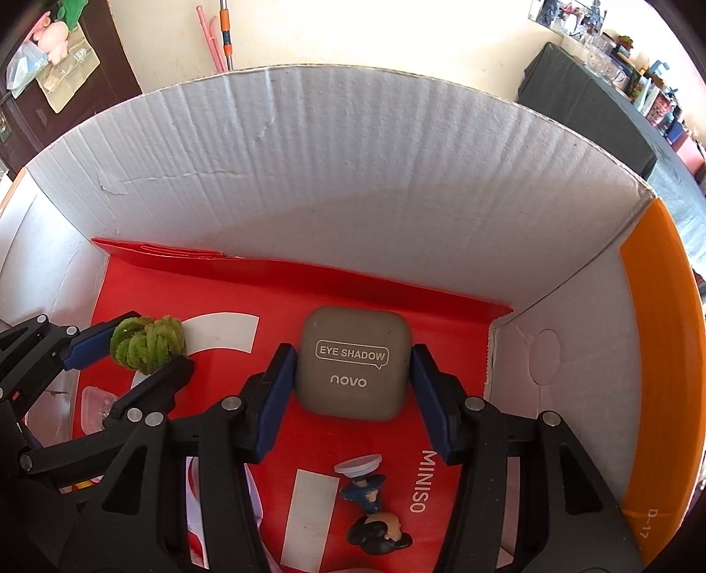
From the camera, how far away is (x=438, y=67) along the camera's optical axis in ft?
2.345

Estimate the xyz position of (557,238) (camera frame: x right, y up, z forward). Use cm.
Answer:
(6.1, 1.3, 6.3)

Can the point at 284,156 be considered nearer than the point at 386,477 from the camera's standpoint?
Yes

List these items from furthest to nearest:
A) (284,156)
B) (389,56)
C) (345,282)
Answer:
(389,56), (345,282), (284,156)

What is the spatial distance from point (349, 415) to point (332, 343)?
1.18 inches

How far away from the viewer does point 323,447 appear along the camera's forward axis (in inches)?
4.14

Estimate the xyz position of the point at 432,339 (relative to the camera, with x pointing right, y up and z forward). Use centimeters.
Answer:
(3.8, -2.6, 12.0)

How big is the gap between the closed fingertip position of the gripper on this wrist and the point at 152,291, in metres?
0.124

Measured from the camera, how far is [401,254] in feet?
0.302

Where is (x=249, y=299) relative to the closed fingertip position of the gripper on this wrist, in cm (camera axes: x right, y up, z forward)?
(-5.1, 2.8, 0.0)

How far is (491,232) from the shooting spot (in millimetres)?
71

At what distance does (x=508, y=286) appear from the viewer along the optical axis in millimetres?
92

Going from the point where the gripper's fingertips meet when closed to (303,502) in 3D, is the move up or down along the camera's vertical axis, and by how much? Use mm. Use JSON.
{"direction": "down", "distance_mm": 65}

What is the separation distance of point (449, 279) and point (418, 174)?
4.9cm

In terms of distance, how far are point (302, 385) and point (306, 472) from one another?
0.148 ft

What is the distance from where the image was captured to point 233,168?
7.1cm

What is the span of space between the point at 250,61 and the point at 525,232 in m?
1.146

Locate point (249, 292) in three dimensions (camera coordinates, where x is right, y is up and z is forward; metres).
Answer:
(-0.051, -0.005, 0.130)

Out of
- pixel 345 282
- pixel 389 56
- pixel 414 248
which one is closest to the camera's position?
pixel 414 248

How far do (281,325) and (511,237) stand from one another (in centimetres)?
10.3

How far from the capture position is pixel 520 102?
0.693 metres

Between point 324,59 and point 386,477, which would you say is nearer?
point 386,477

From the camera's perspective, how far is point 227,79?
0.150 feet

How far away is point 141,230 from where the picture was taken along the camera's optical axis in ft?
0.358

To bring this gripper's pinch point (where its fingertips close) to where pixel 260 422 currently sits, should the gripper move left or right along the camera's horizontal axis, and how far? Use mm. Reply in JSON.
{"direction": "left", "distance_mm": 26}

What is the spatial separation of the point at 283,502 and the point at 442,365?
0.332 feet

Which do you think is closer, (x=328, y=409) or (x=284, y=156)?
(x=284, y=156)
